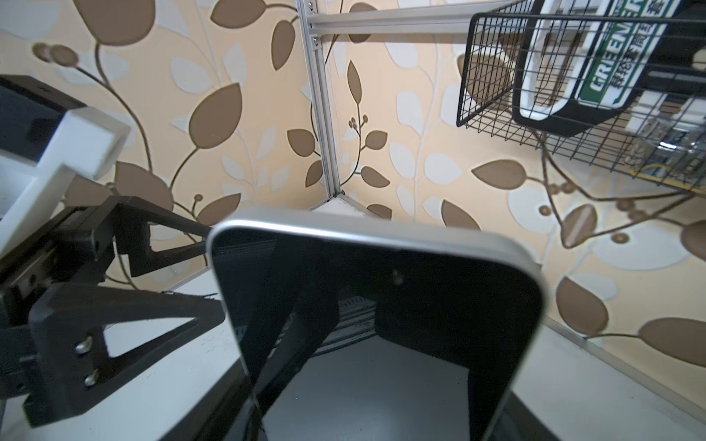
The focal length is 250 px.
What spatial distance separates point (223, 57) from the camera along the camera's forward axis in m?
0.500

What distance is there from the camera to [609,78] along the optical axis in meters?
0.177

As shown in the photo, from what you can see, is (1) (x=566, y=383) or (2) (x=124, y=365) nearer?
(2) (x=124, y=365)

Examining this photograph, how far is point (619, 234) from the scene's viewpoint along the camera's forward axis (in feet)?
1.084

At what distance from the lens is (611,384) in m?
0.356

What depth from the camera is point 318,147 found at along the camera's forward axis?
745 millimetres

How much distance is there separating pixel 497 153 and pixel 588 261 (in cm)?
20.2

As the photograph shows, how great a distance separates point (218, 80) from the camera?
20.01 inches

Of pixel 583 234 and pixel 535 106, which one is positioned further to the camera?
pixel 583 234

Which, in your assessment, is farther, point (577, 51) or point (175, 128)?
point (175, 128)

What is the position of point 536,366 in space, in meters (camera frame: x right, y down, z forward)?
(0.268, 0.220, 0.380)

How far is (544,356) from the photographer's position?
390 mm

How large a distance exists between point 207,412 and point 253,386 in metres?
0.013

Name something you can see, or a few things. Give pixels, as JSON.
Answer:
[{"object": "silver-edged glass phone", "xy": [381, 305]}]

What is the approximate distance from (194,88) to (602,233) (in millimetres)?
727

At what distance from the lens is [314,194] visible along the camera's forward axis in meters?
0.801

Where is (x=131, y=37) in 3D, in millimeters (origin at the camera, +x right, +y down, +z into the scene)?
(-379, -270, 405)

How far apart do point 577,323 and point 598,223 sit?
7.34 inches
